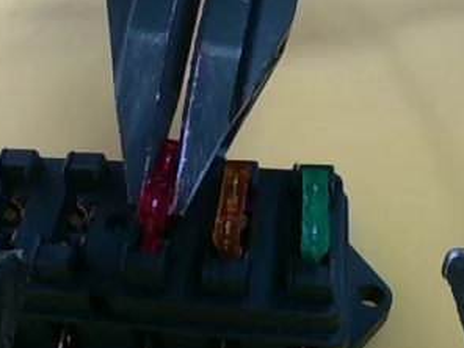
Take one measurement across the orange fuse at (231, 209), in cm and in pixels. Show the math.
True size ≈ 2.0 cm
Opposite edges: (225, 256), (238, 161)
Size in pixels = √((238 − 225)² + (256 − 161)²) = 96 px
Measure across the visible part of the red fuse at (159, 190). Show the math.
True size ≈ 2.1 cm
Opposite edges: (143, 246), (174, 140)
Size in pixels = √((174 − 143)² + (246 − 140)²) = 110 px
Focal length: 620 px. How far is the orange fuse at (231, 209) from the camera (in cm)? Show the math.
Distance from the camera = focal length × true size / size in pixels = 620 × 2.0 / 96 = 12.9 cm
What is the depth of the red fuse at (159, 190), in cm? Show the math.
Distance from the camera = focal length × true size / size in pixels = 620 × 2.1 / 110 = 11.8 cm
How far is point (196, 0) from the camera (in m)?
0.113
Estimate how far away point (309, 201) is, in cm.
11.9
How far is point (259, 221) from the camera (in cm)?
12.4
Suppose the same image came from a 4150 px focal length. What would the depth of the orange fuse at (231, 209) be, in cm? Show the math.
Distance from the camera = focal length × true size / size in pixels = 4150 × 2.0 / 96 = 86.5 cm
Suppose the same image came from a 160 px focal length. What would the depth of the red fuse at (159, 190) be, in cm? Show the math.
Distance from the camera = focal length × true size / size in pixels = 160 × 2.1 / 110 = 3.1 cm
